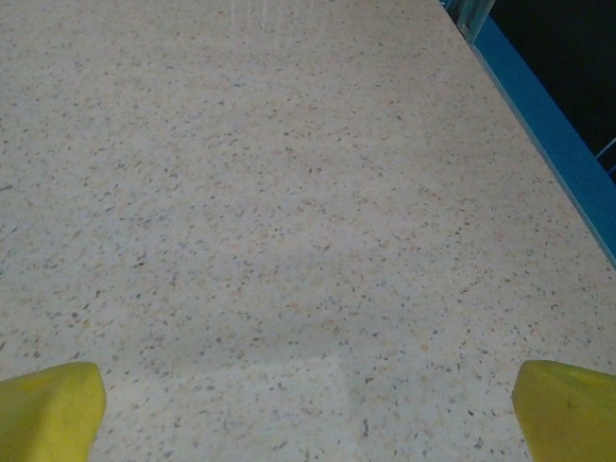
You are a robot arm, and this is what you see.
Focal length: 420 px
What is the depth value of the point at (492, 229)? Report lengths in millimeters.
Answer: approximately 292 mm
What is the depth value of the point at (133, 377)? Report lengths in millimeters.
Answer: approximately 205 mm
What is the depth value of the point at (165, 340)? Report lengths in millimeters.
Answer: approximately 217 mm
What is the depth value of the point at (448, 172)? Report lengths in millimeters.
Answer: approximately 318 mm
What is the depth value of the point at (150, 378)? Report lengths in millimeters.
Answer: approximately 206 mm
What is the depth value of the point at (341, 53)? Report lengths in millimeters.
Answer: approximately 385 mm
